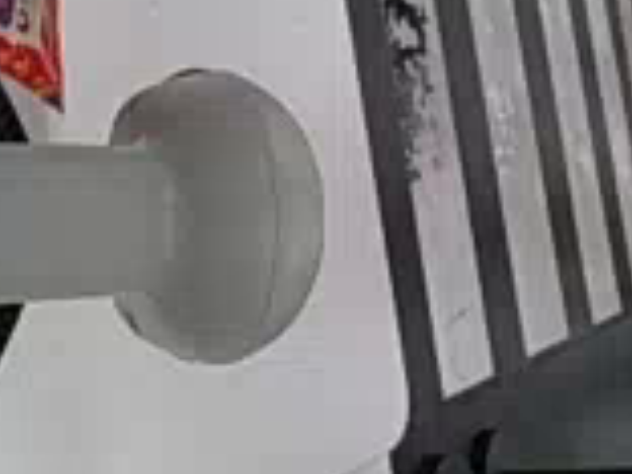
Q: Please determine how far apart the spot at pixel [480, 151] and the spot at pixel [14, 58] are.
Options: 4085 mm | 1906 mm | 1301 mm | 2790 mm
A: 2790 mm
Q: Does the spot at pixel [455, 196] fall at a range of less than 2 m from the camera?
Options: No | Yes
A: No
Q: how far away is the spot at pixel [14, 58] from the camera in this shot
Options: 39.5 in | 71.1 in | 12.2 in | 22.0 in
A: 12.2 in
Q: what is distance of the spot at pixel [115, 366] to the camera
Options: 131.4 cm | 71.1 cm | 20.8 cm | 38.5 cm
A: 38.5 cm
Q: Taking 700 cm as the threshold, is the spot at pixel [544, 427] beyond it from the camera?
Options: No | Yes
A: No
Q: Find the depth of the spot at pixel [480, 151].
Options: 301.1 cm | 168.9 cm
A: 301.1 cm
